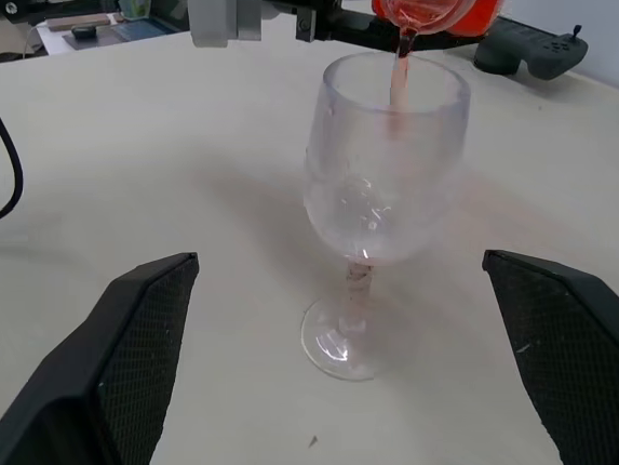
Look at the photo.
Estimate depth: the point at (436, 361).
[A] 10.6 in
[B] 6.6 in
[A]
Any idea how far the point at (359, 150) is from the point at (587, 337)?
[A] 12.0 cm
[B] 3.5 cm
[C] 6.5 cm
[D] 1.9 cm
[A]
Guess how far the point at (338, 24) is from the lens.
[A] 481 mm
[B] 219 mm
[B]
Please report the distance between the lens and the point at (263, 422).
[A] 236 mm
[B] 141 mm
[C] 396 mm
[A]
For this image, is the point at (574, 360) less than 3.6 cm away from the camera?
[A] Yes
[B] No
[B]
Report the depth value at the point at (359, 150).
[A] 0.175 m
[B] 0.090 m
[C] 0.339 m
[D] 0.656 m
[A]
